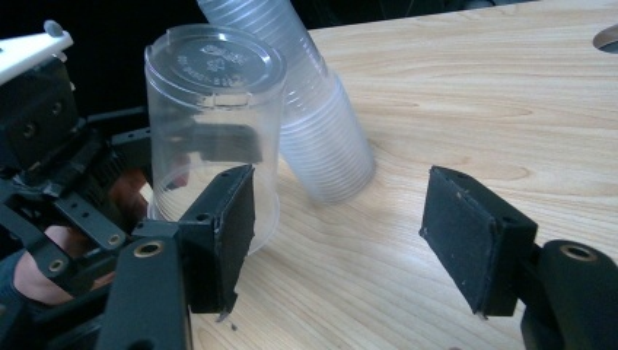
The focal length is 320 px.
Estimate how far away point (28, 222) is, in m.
0.141
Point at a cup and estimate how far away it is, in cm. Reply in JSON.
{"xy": [214, 70], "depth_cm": 11.8}
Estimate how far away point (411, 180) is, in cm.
26.0
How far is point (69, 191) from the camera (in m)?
0.154
